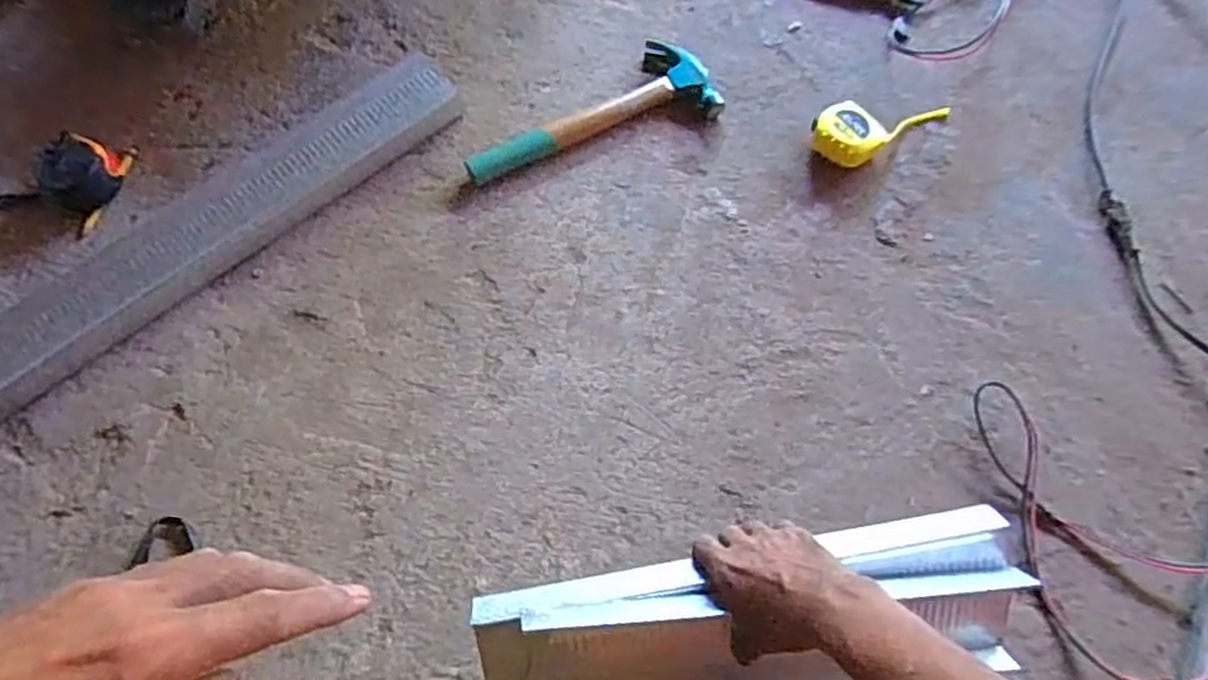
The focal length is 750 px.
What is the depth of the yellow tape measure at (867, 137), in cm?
78.7
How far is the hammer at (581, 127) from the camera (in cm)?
79.6
